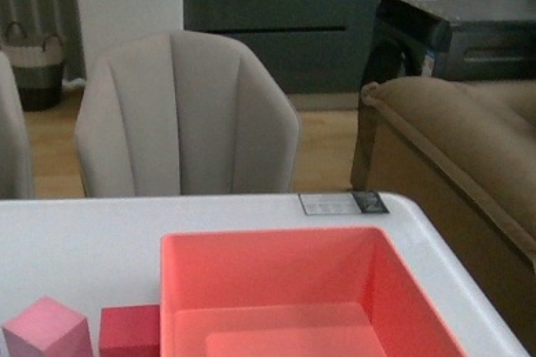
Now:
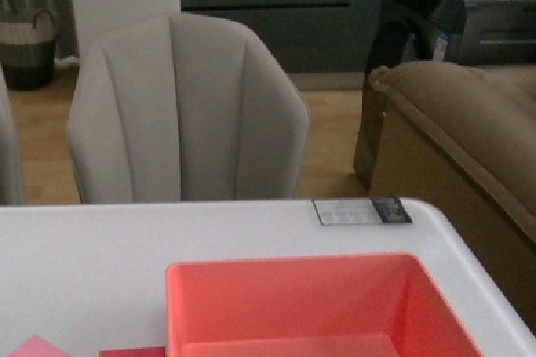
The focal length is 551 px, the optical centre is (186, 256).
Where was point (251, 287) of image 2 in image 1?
[236, 257]
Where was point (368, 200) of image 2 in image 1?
[350, 194]
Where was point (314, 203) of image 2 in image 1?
[300, 196]
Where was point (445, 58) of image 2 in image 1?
[432, 74]
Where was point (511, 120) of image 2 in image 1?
[490, 128]
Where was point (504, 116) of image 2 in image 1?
[484, 125]
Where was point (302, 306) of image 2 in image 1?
[282, 276]
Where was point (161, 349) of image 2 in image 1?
[156, 307]
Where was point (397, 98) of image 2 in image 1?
[386, 111]
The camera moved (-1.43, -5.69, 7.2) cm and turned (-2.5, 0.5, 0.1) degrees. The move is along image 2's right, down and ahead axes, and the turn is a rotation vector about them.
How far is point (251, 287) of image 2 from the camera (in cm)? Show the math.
Same point in image 1: (236, 257)
Lens distortion: small
Corrected for the turn = (236, 257) rotated by (2.5, -0.5, -0.1) degrees = (231, 233)
Disparity in y = 233 − 287 = -54 px
Pixels from centre = 233 − 256 = -23 px
Depth = (focal length × move down − pixels from centre × move ahead) ÷ disparity = (551 × (-5.69) − (-23) × 7.2) ÷ (-54) = (-3135.19 − (-165.6)) ÷ (-54) = -2969.59 ÷ (-54) = 55.0 cm
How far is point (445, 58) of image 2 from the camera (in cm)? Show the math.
Same point in image 1: (432, 74)
Lens distortion: small
Corrected for the turn = (432, 74) rotated by (2.5, -0.5, -0.1) degrees = (430, 47)
Disparity in x = 430 − 445 = -15 px
Pixels from centre = 430 − 186 = 244 px
Depth = (focal length × move right − pixels from centre × move ahead) ÷ disparity = (551 × (-1.43) − 244 × 7.2) ÷ (-15) = (-787.93 − 1756.8) ÷ (-15) = -2544.73 ÷ (-15) = 169.6 cm
